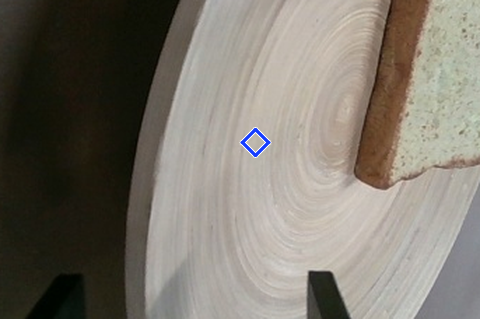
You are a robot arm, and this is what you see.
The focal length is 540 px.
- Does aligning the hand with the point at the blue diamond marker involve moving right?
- yes
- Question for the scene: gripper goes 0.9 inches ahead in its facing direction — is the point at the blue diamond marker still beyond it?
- yes
